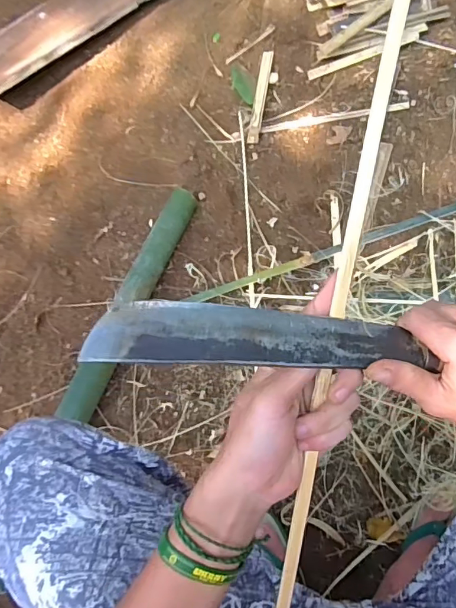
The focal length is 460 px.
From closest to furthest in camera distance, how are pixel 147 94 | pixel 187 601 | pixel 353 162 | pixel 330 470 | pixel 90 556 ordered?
1. pixel 187 601
2. pixel 90 556
3. pixel 330 470
4. pixel 353 162
5. pixel 147 94

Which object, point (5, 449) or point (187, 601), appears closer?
point (187, 601)

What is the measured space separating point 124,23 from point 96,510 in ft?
4.117

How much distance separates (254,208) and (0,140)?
695 mm

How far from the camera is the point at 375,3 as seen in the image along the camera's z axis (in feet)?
3.218

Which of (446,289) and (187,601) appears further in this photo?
(446,289)

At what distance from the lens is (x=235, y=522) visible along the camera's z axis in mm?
315

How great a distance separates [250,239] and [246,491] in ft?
2.313

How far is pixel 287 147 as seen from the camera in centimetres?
99.2

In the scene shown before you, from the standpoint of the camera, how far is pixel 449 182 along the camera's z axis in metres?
0.884

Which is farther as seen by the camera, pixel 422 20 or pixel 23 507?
pixel 422 20

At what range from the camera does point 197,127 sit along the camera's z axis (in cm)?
109.5

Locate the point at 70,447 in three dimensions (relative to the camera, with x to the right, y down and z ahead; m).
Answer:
(-0.140, 0.137, 0.474)

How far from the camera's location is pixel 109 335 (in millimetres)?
265

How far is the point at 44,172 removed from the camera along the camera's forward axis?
1189mm

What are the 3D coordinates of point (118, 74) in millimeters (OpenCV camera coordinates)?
(-250, -569, 1250)

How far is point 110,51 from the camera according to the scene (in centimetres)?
129.1

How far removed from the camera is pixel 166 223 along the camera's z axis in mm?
971

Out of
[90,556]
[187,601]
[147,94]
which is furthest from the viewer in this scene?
[147,94]

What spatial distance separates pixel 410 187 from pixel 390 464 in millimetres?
552

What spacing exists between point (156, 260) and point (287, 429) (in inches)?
26.48

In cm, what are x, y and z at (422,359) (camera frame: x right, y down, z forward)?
(14.0, 4.0, 30.5)

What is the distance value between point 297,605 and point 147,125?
1.036m
